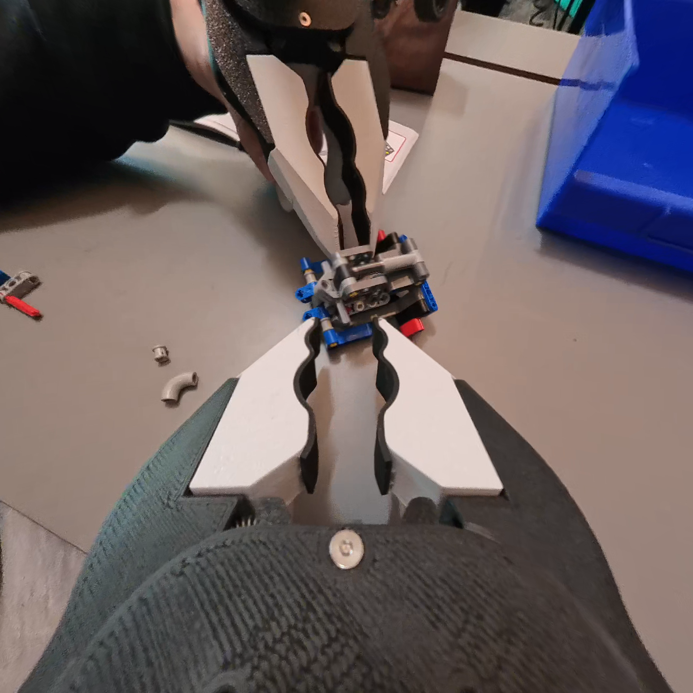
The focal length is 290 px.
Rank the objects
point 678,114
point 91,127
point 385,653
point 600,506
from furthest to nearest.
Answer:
1. point 678,114
2. point 91,127
3. point 600,506
4. point 385,653

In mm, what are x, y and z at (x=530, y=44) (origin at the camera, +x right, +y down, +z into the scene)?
(255, -420, 405)

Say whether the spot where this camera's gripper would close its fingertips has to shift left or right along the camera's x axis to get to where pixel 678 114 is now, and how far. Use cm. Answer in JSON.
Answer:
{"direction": "right", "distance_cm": 37.5}

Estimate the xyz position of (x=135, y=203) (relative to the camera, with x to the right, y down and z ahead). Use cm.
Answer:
(-16.8, -11.4, 23.1)

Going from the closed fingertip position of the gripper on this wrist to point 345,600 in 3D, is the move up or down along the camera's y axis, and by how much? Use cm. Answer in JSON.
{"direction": "down", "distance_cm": 5.3}

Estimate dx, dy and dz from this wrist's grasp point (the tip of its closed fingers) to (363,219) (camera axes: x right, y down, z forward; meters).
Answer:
(0.010, -0.057, 0.012)

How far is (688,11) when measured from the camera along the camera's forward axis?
0.278 meters

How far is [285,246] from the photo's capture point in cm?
21.9

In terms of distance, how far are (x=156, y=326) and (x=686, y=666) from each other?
308 mm

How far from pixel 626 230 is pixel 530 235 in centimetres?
5.8

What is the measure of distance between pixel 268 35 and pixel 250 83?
2.8cm

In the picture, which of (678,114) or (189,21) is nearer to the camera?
(189,21)

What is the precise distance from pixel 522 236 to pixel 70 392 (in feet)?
1.071

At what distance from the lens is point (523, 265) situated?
0.728 feet

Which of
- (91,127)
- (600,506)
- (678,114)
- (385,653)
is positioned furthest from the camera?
(678,114)

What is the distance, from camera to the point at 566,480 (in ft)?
0.506

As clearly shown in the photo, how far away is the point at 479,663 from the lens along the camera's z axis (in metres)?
0.038

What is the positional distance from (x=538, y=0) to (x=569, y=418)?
182.6cm

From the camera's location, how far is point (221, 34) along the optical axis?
131mm

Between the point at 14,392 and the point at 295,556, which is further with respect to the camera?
the point at 14,392

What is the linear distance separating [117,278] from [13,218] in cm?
10.7

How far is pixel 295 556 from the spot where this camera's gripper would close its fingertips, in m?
0.116

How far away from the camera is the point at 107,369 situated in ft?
0.556

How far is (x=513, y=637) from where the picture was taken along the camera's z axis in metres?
0.041

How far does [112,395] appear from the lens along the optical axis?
0.163m

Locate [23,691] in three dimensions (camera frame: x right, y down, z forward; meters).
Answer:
(-0.043, 0.046, 0.039)

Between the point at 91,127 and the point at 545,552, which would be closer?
the point at 545,552
